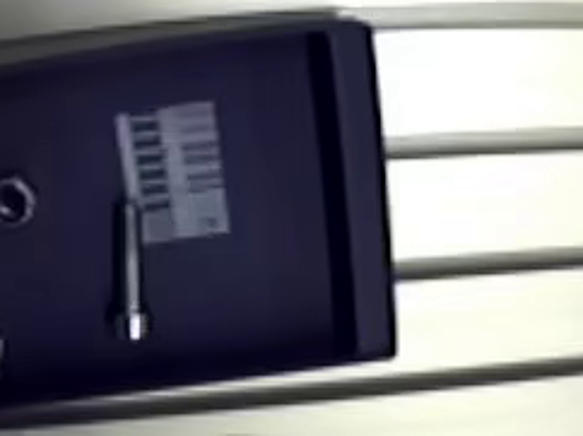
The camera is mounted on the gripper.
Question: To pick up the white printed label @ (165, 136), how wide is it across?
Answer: 0.035 metres

